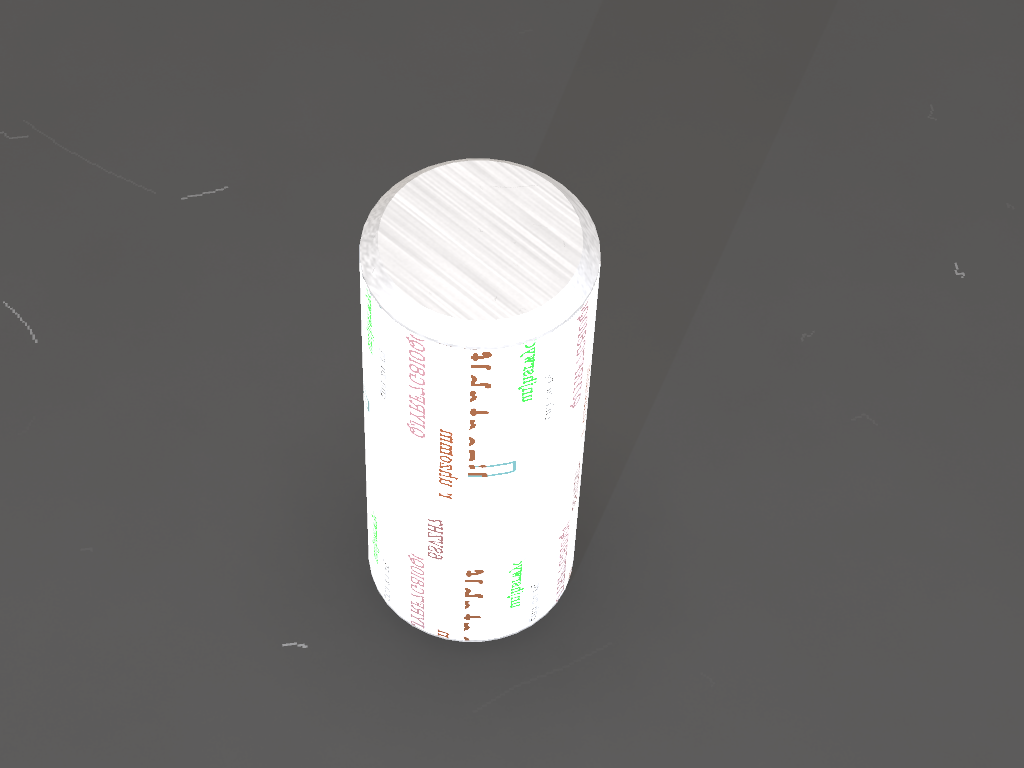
<question>Please compute the straight-line distance between the spot at pixel (578, 433) and the can located at (475, 393). A rough figure will do.</question>
<answer>47 mm</answer>
<question>Please tell me the depth of the can located at (475, 393) as seen from the camera. A rough figure will do.</question>
<answer>566 mm</answer>
<question>So how far away from us is the spot at pixel (24, 243) in this picture? A rough figure will do.</question>
<answer>730 mm</answer>
